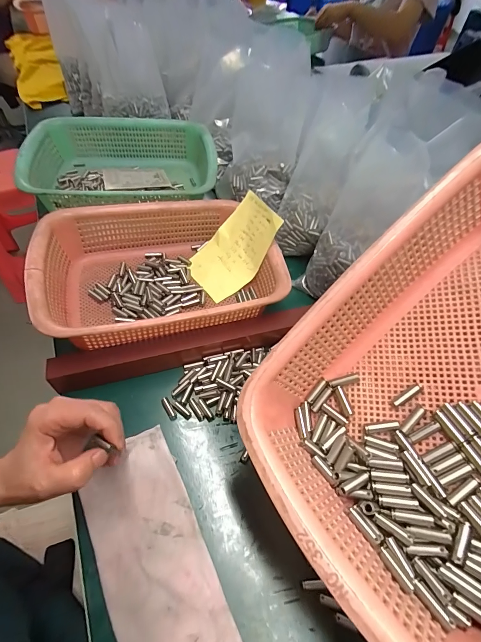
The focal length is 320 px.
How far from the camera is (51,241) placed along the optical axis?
38.5 centimetres

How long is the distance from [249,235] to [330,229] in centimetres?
11.6

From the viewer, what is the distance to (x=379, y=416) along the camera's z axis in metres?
0.256

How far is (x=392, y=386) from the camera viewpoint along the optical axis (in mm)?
261

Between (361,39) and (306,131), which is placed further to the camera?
(361,39)

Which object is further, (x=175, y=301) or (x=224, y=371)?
(x=175, y=301)

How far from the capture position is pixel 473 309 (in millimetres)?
249

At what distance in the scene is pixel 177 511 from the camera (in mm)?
296

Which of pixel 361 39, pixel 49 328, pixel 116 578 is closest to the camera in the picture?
pixel 116 578

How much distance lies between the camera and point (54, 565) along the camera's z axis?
333 millimetres

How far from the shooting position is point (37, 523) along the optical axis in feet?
1.314

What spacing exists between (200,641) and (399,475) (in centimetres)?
19.8

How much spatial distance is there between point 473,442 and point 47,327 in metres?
0.365

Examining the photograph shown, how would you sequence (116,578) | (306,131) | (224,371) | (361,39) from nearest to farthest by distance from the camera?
(116,578) → (224,371) → (306,131) → (361,39)

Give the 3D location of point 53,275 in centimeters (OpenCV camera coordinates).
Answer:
(-22.4, -5.5, 38.2)

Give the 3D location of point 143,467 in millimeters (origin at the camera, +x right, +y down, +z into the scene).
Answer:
(-95, 144, 314)

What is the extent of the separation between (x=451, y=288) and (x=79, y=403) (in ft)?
1.014

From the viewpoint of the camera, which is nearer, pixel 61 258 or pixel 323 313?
pixel 323 313

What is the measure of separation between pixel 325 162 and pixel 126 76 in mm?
521

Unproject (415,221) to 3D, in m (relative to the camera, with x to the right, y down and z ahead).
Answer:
(0.121, -0.069, 0.221)

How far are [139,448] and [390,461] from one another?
0.759 ft

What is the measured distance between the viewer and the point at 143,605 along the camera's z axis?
0.828 ft

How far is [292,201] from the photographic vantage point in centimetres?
49.3
